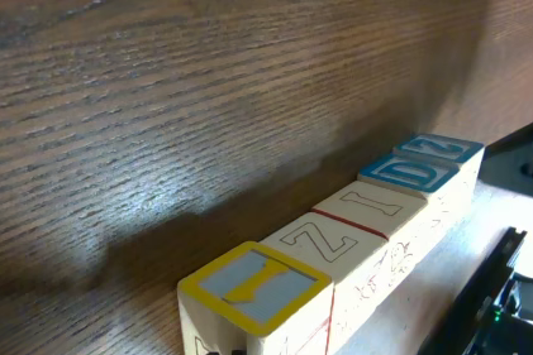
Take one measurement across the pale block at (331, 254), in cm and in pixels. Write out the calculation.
Real size ≈ 3.6 cm
Edge pixels: (308, 213), (368, 318)
Size in the image = √((368 - 308)² + (318 - 213)²) = 121 px
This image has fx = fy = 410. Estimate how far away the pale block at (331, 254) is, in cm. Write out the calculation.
Depth = focal length · real size / size in the image = 410 · 3.6 / 121 = 12.2 cm
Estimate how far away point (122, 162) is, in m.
0.081
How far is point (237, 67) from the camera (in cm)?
9.5
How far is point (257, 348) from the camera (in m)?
0.088
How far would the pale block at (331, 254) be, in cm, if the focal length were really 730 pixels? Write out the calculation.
Depth = focal length · real size / size in the image = 730 · 3.6 / 121 = 21.7 cm
